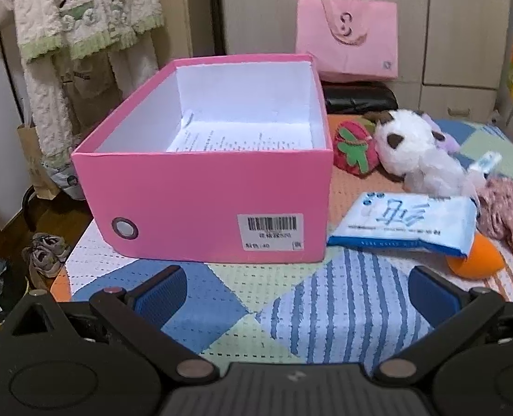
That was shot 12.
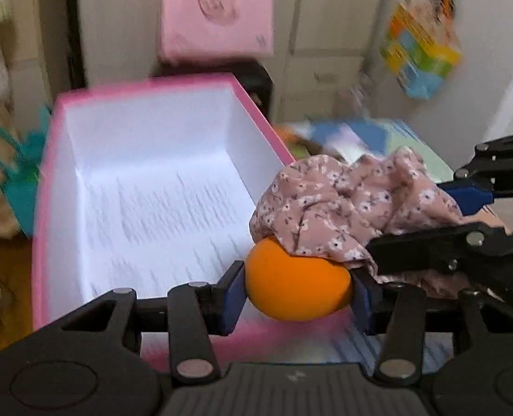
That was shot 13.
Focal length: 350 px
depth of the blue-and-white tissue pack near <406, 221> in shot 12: 0.281 meters
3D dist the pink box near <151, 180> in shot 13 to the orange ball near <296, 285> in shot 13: 0.314 meters
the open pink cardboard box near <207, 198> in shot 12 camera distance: 0.261 meters
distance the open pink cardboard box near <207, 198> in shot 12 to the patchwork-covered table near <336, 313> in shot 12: 0.131 meters
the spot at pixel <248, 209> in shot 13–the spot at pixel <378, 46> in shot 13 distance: 1.125 meters
